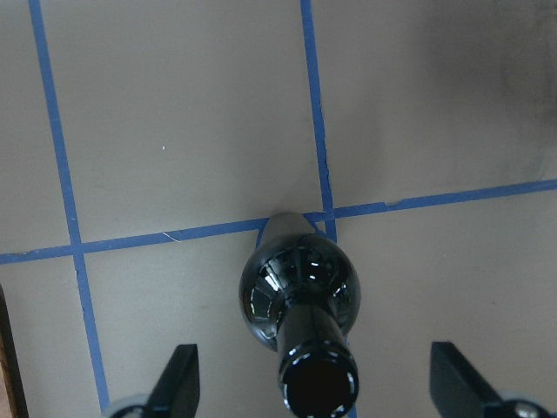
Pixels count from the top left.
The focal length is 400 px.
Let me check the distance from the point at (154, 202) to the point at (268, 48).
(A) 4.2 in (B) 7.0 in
(B)
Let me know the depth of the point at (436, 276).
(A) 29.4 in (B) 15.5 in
(B)
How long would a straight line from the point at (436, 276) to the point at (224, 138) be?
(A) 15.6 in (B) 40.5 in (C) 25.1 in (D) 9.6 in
(D)
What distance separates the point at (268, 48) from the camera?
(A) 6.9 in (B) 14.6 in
(B)
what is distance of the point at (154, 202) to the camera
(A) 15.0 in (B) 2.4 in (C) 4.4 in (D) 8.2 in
(A)
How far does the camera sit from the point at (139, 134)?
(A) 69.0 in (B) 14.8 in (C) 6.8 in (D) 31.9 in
(B)
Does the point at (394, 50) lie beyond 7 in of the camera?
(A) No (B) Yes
(B)
